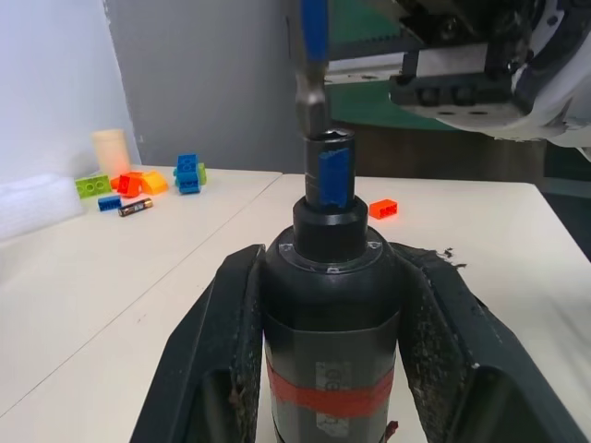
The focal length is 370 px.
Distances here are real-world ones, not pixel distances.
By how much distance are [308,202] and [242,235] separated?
39.8 cm

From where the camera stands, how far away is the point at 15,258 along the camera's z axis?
17.64 inches

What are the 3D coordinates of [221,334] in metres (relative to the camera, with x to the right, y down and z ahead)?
(-0.012, 0.019, 0.063)

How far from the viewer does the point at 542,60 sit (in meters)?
0.120

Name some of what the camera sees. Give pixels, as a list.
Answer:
- red band (329, 399)

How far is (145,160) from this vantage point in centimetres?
98.7

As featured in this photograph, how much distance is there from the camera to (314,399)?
0.084 metres

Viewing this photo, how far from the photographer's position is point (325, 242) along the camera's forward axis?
76 millimetres

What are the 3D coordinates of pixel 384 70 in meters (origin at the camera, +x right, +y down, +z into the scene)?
(0.032, -0.054, 0.124)

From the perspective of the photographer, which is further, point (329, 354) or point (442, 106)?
point (442, 106)

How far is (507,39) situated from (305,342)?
0.098m

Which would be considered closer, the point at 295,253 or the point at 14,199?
the point at 295,253

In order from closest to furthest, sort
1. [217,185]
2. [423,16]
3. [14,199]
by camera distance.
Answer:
[423,16]
[14,199]
[217,185]

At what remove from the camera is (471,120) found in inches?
4.85

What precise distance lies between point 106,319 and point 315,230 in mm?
310

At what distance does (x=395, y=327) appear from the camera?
0.269ft

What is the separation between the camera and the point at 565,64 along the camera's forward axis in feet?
0.412
